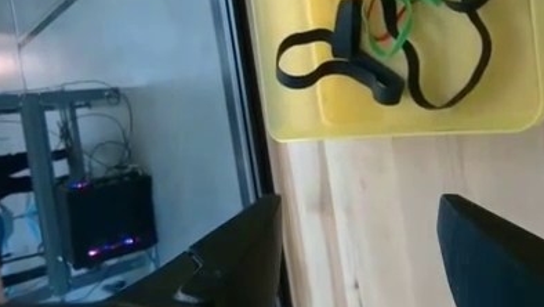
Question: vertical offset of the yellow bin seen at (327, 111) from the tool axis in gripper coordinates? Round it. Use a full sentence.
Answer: The up/down offset of the yellow bin seen at (327, 111) from the tool axis, in the gripper's frame, is 7 centimetres down.

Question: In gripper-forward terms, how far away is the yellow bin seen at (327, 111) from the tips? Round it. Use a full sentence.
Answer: To be level with the yellow bin, the gripper must still advance 35 centimetres.

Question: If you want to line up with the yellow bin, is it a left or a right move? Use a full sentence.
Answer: To grasp the yellow bin, the jaws have to slide left.

